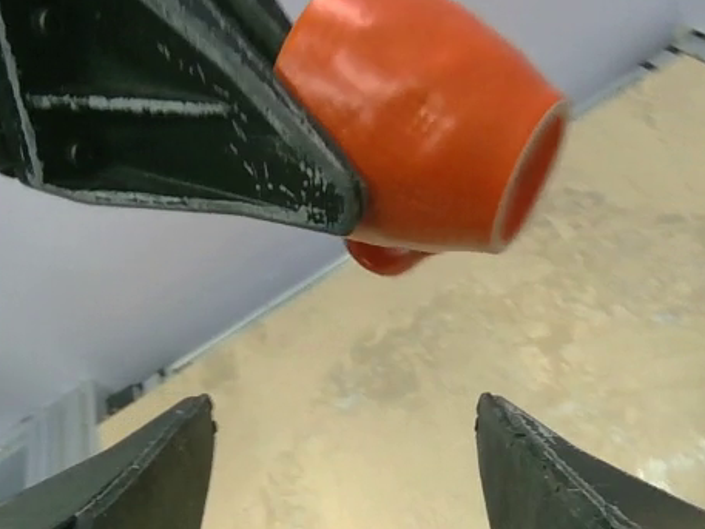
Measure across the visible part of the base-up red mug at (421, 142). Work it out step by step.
Real size ~ 6.6 cm
Edge pixels: (289, 36), (523, 224)
Size in the image = sqrt((523 - 289)**2 + (224 - 36)**2) = 300 px
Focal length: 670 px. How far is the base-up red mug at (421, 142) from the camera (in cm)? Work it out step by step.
Depth = focal length * real size / size in the image = 670 * 6.6 / 300 = 14.7 cm
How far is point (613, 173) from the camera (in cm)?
59.1
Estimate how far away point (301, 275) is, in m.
0.74
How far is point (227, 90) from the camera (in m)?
0.14
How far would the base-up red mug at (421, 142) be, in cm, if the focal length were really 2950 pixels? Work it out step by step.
Depth = focal length * real size / size in the image = 2950 * 6.6 / 300 = 64.9 cm
